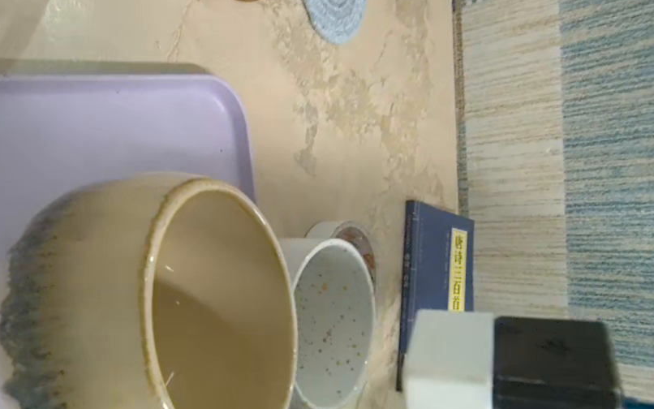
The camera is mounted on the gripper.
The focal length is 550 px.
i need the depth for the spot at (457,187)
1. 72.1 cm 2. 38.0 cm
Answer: 1. 72.1 cm
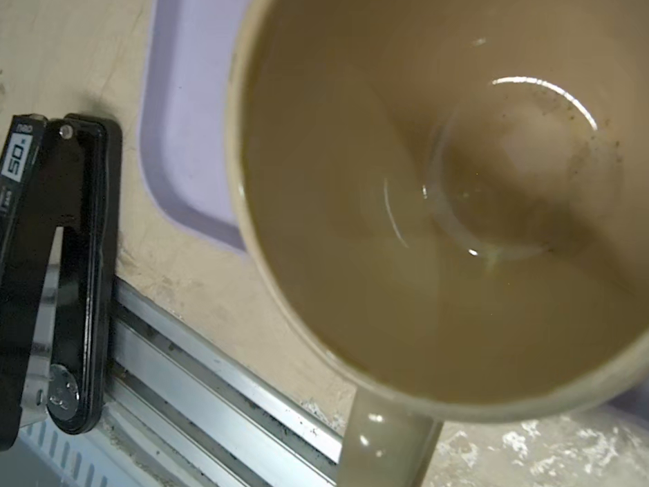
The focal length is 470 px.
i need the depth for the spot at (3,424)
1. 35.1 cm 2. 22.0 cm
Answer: 2. 22.0 cm
